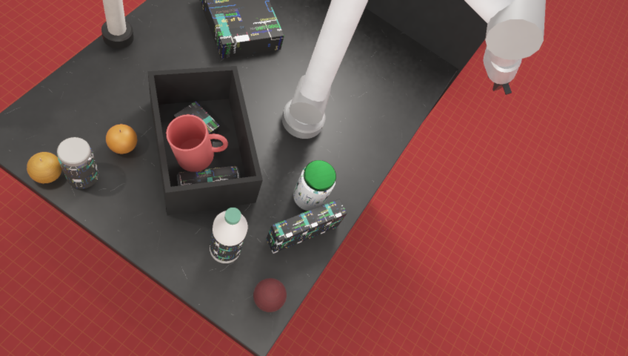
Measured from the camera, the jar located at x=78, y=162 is 1041 mm away.
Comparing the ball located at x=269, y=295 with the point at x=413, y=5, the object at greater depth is the point at x=413, y=5.
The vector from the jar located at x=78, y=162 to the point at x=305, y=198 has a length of 476 mm.
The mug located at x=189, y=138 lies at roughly 1179 mm from the camera.
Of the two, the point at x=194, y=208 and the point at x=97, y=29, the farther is the point at x=97, y=29.
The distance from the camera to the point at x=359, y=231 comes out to 2283 mm.
